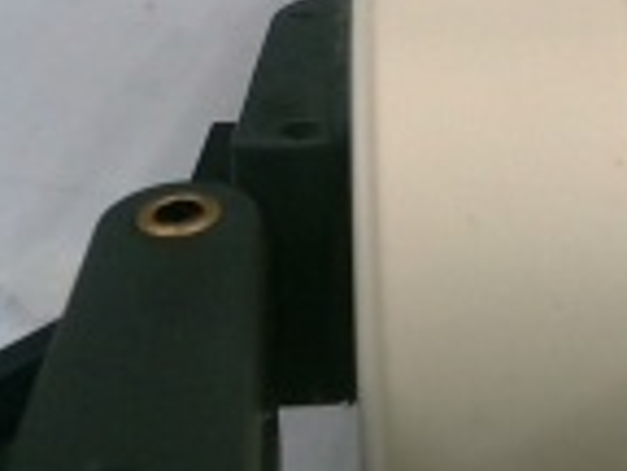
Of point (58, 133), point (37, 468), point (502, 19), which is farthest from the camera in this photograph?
point (58, 133)

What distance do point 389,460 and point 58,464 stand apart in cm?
2.4

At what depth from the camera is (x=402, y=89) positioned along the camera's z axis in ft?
0.253

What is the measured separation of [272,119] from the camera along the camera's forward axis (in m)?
0.087

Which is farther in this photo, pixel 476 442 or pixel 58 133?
pixel 58 133

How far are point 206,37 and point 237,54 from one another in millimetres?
15

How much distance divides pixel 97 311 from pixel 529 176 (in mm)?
33

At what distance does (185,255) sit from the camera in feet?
0.247

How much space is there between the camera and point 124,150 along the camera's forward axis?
0.298 m

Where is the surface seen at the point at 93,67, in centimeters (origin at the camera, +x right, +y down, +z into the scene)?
(-7.3, -5.7, 32.4)

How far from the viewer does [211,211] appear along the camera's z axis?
80 mm

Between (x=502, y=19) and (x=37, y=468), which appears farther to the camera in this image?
(x=502, y=19)

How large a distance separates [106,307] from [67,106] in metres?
0.255

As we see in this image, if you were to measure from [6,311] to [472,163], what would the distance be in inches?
8.42

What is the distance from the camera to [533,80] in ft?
0.250

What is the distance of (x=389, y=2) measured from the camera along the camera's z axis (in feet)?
0.273

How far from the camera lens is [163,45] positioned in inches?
12.87

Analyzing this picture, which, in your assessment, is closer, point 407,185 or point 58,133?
point 407,185

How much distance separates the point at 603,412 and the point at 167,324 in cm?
3.2

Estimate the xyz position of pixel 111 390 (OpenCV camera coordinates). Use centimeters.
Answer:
(-1.3, 1.0, 6.3)

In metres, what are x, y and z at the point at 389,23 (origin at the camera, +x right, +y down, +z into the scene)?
(0.007, -0.019, 0.082)

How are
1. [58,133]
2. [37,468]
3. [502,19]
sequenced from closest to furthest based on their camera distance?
[37,468]
[502,19]
[58,133]

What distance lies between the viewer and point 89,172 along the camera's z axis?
293 mm
